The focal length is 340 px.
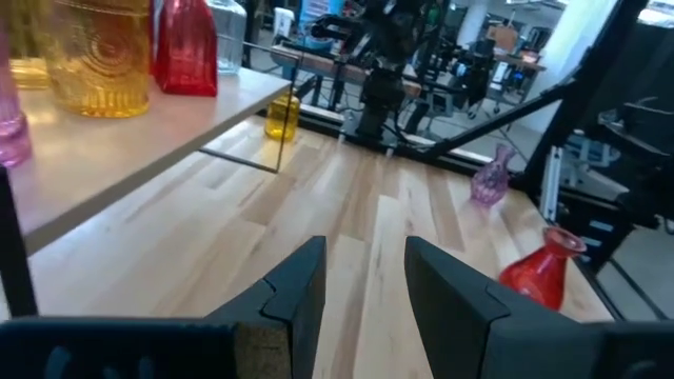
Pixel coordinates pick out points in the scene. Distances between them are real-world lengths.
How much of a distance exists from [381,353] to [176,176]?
355mm

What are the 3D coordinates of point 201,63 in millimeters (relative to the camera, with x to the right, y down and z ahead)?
(-132, -124, 327)

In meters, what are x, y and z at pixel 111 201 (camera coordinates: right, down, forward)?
(-0.123, 0.005, 0.183)

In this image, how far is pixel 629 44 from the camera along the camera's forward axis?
1.972 feet

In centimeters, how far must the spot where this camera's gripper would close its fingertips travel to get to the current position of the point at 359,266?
29.6

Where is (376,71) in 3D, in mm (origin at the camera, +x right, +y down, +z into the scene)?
(75, -245, 685)

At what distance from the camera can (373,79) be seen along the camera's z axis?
0.688 meters

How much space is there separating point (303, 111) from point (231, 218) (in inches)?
17.50

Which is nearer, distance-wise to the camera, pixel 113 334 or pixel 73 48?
pixel 113 334

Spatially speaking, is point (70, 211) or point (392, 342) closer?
point (70, 211)

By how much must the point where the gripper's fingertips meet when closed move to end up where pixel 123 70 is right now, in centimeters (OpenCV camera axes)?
(-16.3, -10.6, 13.1)

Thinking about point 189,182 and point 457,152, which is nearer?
point 189,182

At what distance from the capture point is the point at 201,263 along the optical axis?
34.3 centimetres

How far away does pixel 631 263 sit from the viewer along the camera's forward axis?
8.312ft

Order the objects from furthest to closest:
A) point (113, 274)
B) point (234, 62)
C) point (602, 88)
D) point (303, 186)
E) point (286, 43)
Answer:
point (286, 43) > point (602, 88) > point (303, 186) > point (234, 62) > point (113, 274)

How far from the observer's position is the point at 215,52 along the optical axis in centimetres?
32.9

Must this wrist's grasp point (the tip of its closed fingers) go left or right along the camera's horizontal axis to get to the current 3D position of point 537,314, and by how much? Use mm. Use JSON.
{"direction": "right", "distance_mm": 25}

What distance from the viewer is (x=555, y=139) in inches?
27.02

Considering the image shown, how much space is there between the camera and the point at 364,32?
53.9 cm

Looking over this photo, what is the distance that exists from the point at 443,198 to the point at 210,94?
1.431ft

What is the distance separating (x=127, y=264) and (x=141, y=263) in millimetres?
11

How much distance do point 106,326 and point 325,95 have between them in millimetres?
2782

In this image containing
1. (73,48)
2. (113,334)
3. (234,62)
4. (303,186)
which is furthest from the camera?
(303,186)

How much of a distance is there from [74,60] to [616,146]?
3.202 ft

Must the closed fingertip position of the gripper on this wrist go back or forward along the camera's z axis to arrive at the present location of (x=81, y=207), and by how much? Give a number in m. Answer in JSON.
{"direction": "forward", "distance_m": 0.055}

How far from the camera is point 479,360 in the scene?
0.063m

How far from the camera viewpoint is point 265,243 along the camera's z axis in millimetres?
395
